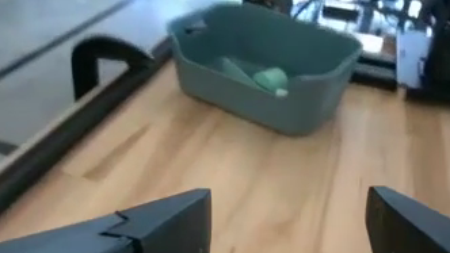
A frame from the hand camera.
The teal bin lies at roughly 59.3 cm from the camera.
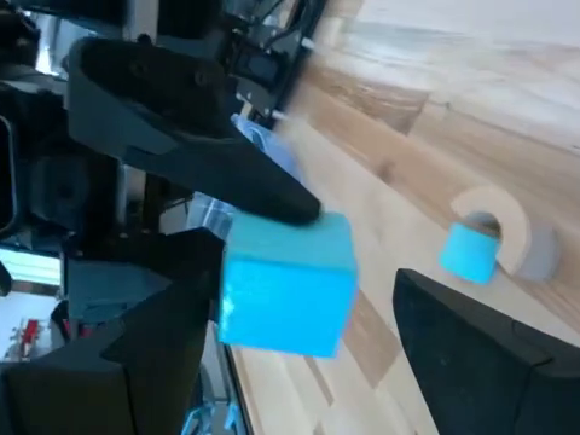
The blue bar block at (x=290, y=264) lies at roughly 9.2 cm from the camera.
